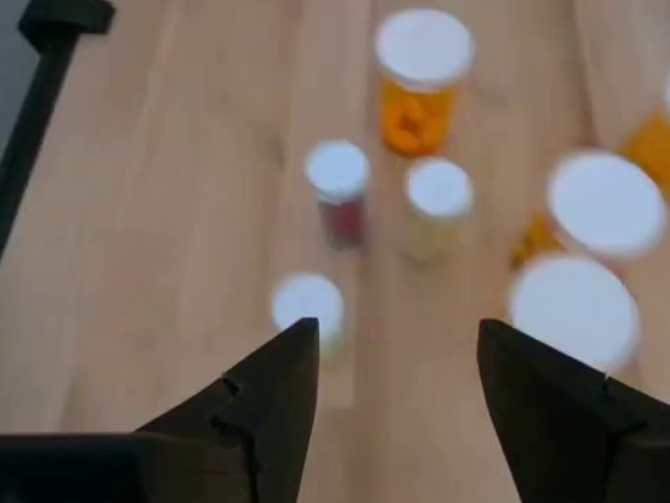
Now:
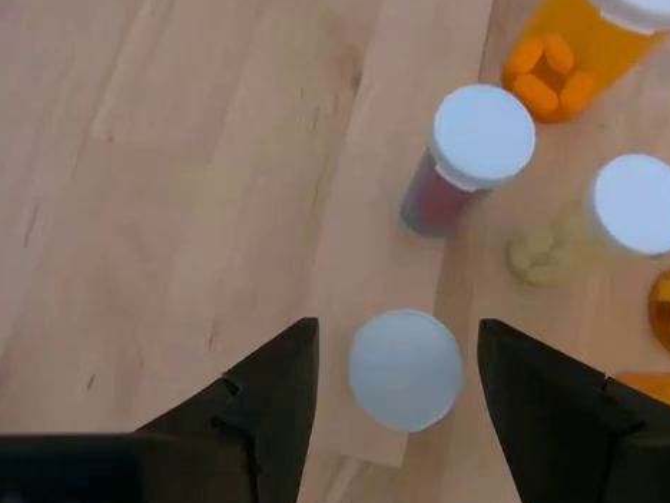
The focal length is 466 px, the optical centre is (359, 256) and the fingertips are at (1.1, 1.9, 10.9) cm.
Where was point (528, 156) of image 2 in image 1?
[361, 175]
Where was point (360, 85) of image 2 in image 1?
[283, 160]
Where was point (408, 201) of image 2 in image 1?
[325, 229]
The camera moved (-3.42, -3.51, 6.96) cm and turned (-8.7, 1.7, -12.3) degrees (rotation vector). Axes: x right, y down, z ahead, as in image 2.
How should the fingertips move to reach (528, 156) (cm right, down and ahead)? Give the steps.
Same point in image 1: (361, 175)
Lens distortion: small
With the camera's turn undone = (361, 175) rotated by (8.7, -1.7, 12.3) degrees = (373, 101)
Disparity in x = 373 − 528 = -155 px
Pixels from centre = 373 − 359 = 14 px
Depth = (focal length × move right − pixels from centre × move ahead) ÷ disparity = (466 × (-3.42) − 14 × 6.96) ÷ (-155) = (-1593.72 − 97.44) ÷ (-155) = -1691.16 ÷ (-155) = 10.9 cm
Right of the camera = (x − centre x) × depth ÷ focal length = (528 − 359) × 10.9 ÷ 466 = 4.0 cm
Down from the camera = (y − centre y) × depth ÷ focal length = (156 − 256) × 10.9 ÷ 466 = -2.3 cm
Offset = (right, down, depth) − fingertips = (4.0, -2.3, 10.9) − (1.1, 1.9, 10.9) = (2.9, -4.2, 0.0) cm
Would closing now pinch that exact spot? no
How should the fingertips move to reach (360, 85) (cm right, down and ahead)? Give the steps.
Same point in image 1: (283, 160)
Lens distortion: small
With the camera's turn undone = (283, 160) rotated by (8.7, -1.7, 12.3) degrees = (296, 67)
Disparity in x = 296 − 360 = -64 px
Pixels from centre = 296 − 359 = -63 px
Depth = (focal length × move right − pixels from centre × move ahead) ÷ disparity = (466 × (-3.42) − (-63) × 6.96) ÷ (-64) = (-1593.72 − (-438.48)) ÷ (-64) = -1155.24 ÷ (-64) = 18.1 cm
Right of the camera = (x − centre x) × depth ÷ focal length = (360 − 359) × 18.1 ÷ 466 = 0.0 cm
Down from the camera = (y − centre y) × depth ÷ focal length = (85 − 256) × 18.1 ÷ 466 = -6.6 cm
Offset = (right, down, depth) − fingertips = (0.0, -6.6, 18.1) − (1.1, 1.9, 10.9) = (-1.1, -8.5, 7.2) cm
Would closing now pinch that exact spot? no
